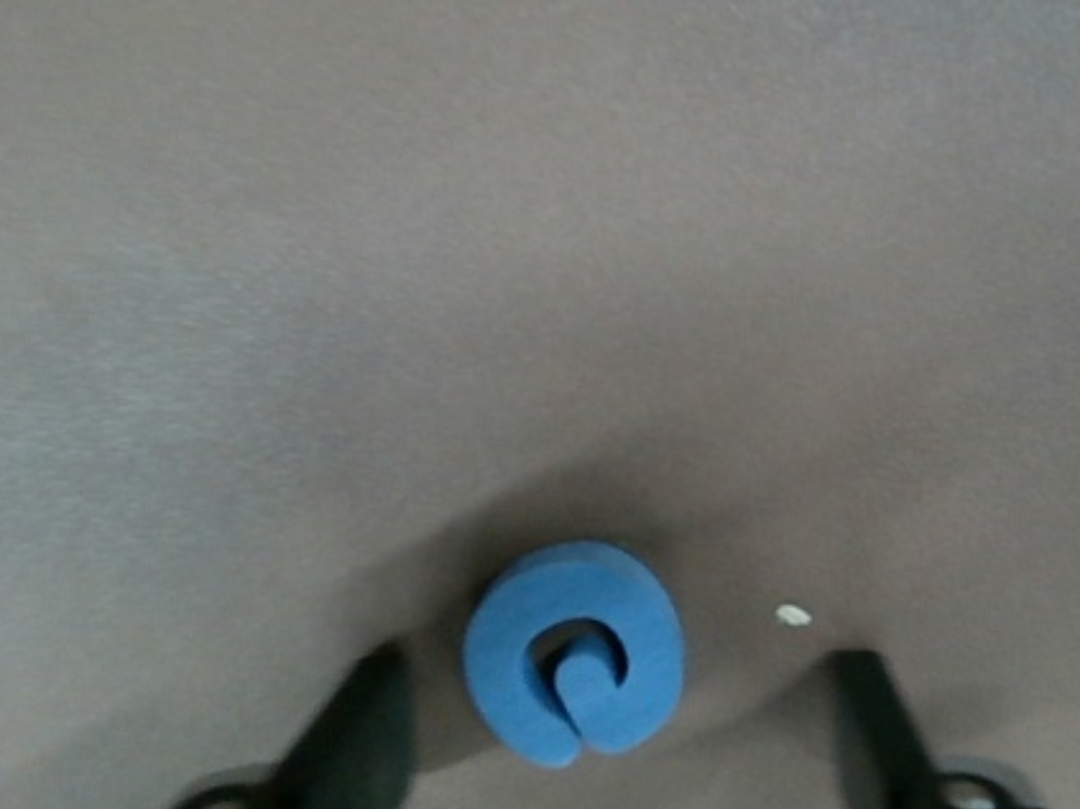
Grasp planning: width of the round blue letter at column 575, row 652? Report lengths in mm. Roughly 31 millimeters.
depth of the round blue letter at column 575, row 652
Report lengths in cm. Roughly 13.9 centimeters.
